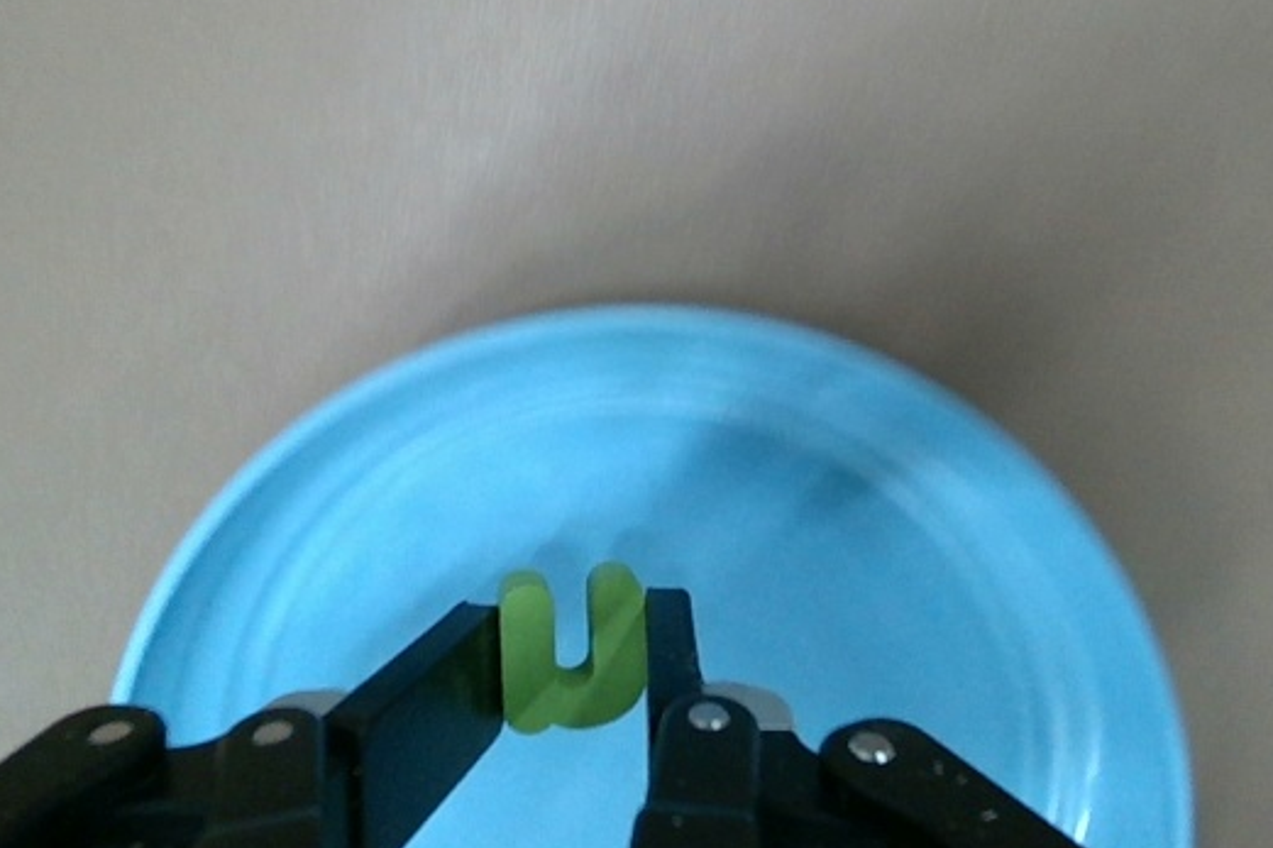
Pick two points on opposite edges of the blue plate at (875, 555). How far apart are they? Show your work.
True size ≈ 16.5 cm
Edge pixels: (218, 497), (1142, 613)
Size in the image = sqrt((1142 - 218)^2 + (613 - 497)^2) = 931 px
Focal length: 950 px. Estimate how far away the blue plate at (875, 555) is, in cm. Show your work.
Distance from the camera = focal length * true size / size in the image = 950 * 16.5 / 931 = 16.8 cm
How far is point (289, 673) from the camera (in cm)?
18.5
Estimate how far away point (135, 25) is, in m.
0.182
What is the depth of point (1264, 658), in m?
0.188
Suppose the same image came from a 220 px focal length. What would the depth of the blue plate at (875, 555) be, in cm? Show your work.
Distance from the camera = focal length * true size / size in the image = 220 * 16.5 / 931 = 3.9 cm
